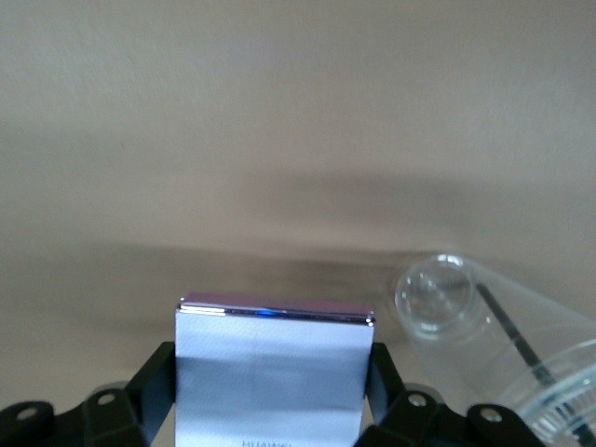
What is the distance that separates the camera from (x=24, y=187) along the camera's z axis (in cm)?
21.0

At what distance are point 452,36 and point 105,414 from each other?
238mm

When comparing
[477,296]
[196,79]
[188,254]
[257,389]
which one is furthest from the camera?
[477,296]

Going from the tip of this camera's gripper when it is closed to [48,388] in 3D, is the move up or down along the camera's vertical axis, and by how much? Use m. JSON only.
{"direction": "down", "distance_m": 0.053}

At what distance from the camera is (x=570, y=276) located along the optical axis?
0.25m

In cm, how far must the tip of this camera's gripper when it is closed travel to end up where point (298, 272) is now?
7.6

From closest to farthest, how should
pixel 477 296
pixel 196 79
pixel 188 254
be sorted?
1. pixel 196 79
2. pixel 188 254
3. pixel 477 296

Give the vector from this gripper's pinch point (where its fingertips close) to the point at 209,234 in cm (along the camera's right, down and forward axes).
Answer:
(-4.6, -5.4, 6.0)

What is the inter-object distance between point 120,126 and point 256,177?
0.08 m

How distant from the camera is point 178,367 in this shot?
132mm

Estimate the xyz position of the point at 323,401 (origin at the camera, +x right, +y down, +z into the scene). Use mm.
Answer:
(9, 66, 134)

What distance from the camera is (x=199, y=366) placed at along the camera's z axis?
0.432 ft

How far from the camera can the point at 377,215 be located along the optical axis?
228mm

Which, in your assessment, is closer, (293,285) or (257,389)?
(257,389)

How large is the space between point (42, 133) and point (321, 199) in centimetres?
16.5

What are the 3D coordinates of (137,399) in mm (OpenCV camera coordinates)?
(-53, 56, 115)

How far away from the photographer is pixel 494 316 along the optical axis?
251mm

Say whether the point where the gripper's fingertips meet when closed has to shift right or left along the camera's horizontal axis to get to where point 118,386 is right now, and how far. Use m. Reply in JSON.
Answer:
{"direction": "left", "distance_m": 0.048}

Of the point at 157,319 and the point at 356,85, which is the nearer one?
the point at 356,85

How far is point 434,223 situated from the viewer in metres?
0.23

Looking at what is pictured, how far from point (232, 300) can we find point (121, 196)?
12.4cm

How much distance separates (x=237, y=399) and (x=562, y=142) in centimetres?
23.8

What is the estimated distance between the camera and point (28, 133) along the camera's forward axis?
7.96 inches

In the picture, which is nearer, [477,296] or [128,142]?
[128,142]

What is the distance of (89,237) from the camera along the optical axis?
219mm

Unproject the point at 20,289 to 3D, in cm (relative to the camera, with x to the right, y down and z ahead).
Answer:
(-17.7, 4.1, 22.5)

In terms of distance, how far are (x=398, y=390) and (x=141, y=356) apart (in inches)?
7.57
